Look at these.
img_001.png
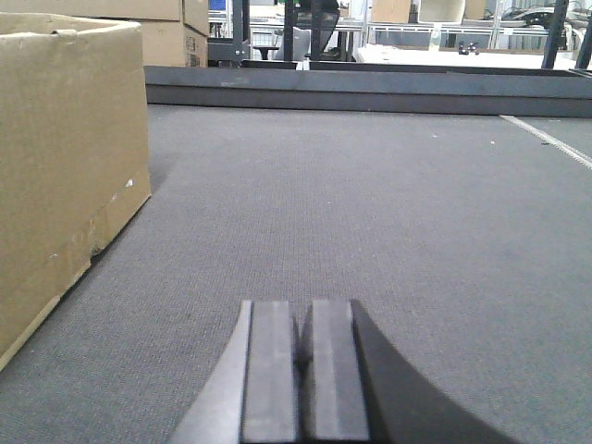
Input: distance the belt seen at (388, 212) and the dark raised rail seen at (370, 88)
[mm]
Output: Approx. 512 millimeters
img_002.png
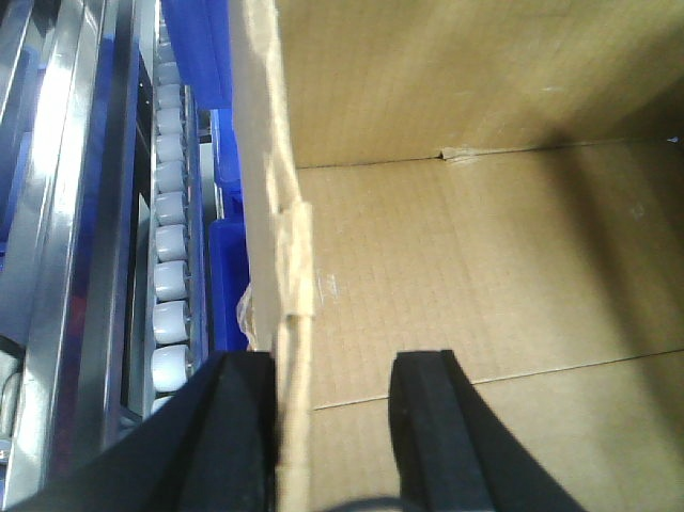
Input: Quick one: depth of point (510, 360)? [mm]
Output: Approx. 307 millimeters
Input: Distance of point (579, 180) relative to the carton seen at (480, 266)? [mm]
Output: Approx. 109 millimeters
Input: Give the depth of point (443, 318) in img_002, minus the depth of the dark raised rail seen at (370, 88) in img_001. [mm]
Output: -652 millimeters
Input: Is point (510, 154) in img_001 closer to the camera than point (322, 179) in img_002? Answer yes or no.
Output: No
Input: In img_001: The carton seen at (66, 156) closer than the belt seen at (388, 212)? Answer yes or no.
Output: Yes
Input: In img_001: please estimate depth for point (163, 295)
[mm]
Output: Approx. 363 millimeters
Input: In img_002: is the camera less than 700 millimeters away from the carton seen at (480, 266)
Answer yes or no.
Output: Yes
